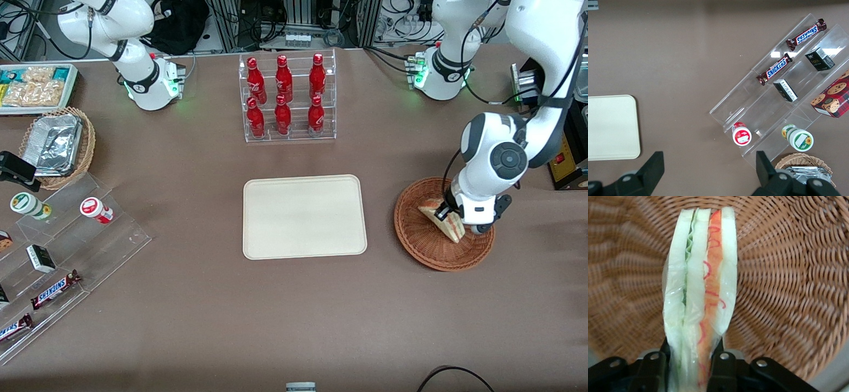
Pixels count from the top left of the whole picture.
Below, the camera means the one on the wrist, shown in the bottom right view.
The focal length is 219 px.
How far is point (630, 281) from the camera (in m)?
0.256
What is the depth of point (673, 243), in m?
0.158
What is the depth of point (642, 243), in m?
0.246
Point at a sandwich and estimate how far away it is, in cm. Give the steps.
Position in the image: (700, 301)
Edge pixels: (663, 304), (735, 304)
Size in the image = 735 - 663 = 72 px
Physical size ≈ 4.6 cm
Distance = focal length * physical size / size in the image = 219 * 4.6 / 72 = 14.0 cm
